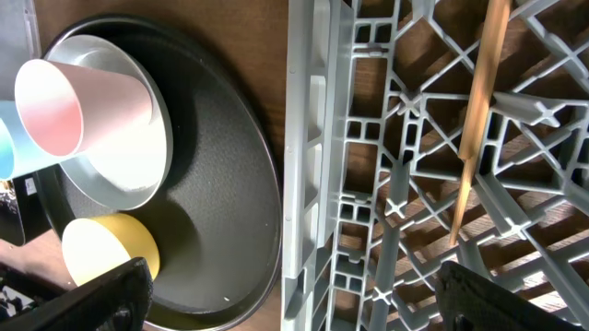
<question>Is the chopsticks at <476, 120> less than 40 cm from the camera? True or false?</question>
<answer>true</answer>
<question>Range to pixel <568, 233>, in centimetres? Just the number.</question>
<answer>20.6</answer>
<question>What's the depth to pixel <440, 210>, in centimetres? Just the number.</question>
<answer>21.2</answer>
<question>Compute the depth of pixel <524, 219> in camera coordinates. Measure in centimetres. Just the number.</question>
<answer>13.5</answer>
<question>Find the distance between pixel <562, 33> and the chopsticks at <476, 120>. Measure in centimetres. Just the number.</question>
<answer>7.0</answer>
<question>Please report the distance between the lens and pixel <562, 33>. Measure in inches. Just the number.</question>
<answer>7.1</answer>
